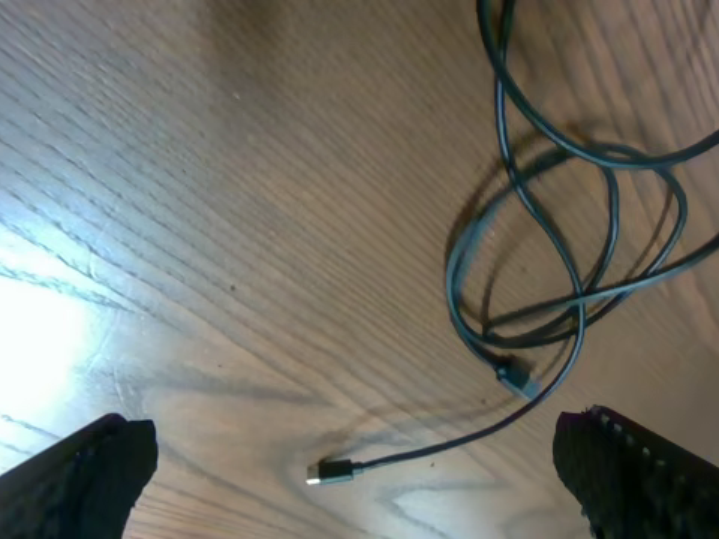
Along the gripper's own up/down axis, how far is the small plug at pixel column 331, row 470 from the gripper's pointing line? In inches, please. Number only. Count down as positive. 6.4
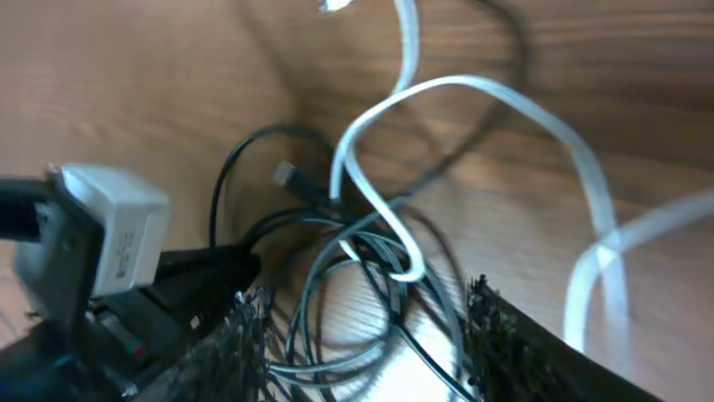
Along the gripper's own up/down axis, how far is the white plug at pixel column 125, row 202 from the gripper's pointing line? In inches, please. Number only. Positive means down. -0.7
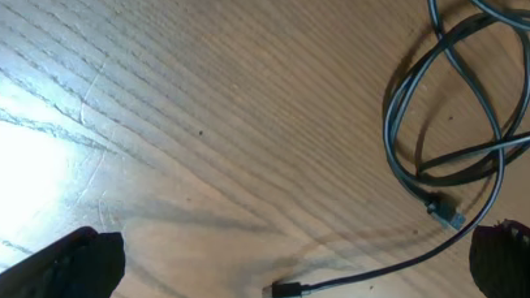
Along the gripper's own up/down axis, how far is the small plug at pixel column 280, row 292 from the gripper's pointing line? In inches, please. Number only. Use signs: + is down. 6.7
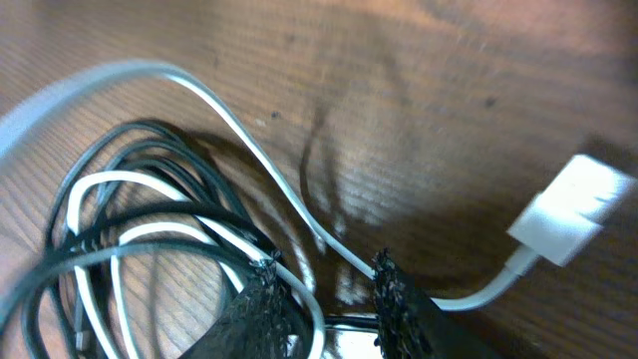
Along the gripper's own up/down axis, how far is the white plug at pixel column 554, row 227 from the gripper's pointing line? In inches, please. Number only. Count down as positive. -0.9
